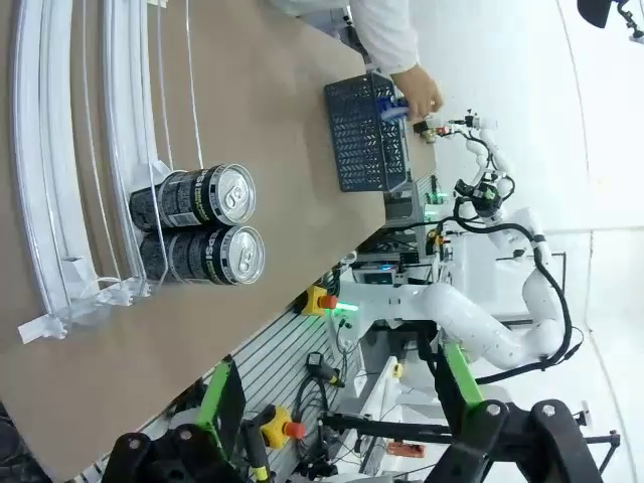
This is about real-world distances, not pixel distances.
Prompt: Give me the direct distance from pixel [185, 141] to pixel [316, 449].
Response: Estimated: 90.6 cm.

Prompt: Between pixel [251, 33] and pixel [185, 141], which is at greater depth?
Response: That would be pixel [251, 33].

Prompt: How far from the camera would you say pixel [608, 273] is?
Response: Maybe 371.9 cm.

